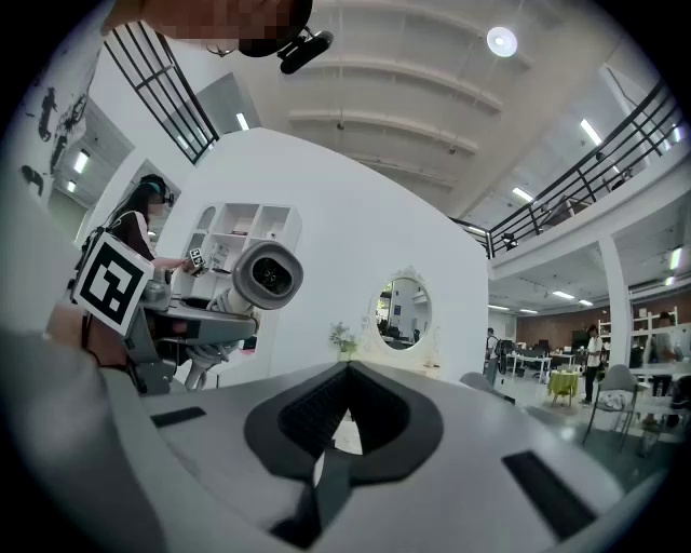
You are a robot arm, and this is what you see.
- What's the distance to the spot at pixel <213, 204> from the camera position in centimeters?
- About 118 centimetres.
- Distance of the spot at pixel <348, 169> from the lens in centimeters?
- About 159 centimetres.
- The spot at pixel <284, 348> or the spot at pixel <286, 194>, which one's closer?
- The spot at pixel <284, 348>.
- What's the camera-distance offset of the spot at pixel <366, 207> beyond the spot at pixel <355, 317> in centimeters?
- About 25 centimetres.
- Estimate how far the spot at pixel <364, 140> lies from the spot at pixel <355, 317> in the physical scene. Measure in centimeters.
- About 528 centimetres.
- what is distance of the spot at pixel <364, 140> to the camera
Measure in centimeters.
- About 405 centimetres.
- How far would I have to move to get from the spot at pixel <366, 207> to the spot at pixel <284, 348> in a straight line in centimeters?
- About 140 centimetres.
